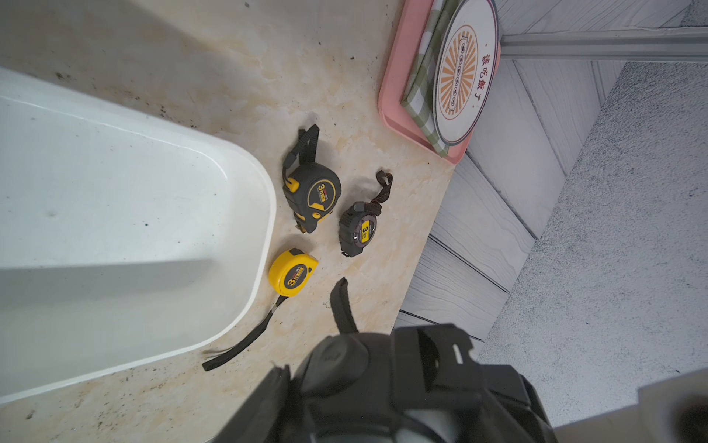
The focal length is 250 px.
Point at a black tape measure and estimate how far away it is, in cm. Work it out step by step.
Pixel: (311, 186)
Endpoints: (283, 190), (331, 171)
Size in pixels = sqrt((331 - 283)^2 + (190 - 171)^2) = 52 px
Real size: about 5.8 cm
Depth = focal length * real size / size in pixels = 250 * 5.8 / 52 = 27.9 cm
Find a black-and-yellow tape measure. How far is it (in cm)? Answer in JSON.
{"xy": [293, 266], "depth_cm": 30.7}
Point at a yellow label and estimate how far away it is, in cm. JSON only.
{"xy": [365, 225], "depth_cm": 36.1}
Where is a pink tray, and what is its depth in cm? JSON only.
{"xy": [396, 119], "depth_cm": 35.7}
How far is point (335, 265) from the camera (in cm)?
40.9
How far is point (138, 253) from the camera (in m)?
0.209
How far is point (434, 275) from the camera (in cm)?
63.7
